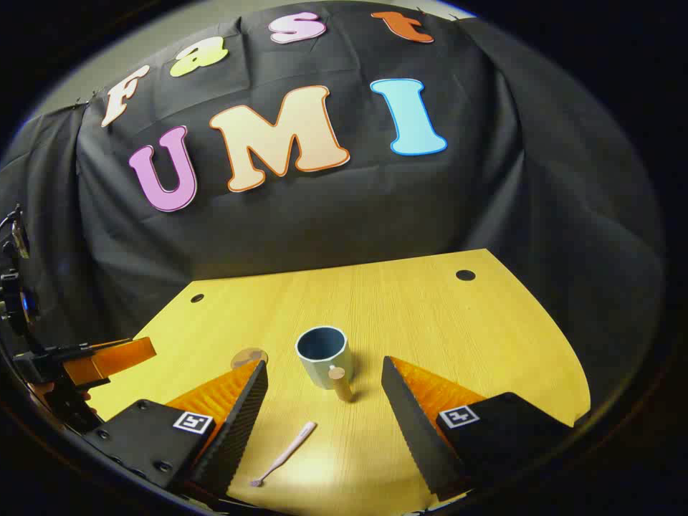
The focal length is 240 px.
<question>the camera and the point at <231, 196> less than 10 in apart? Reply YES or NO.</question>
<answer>NO</answer>
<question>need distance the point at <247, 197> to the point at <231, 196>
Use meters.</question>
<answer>0.055</answer>
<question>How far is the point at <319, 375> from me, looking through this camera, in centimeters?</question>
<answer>28.9</answer>
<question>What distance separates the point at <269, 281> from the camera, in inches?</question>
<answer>27.3</answer>
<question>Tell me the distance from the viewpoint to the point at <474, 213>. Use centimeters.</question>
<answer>64.8</answer>
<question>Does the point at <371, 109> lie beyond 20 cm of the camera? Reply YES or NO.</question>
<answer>YES</answer>
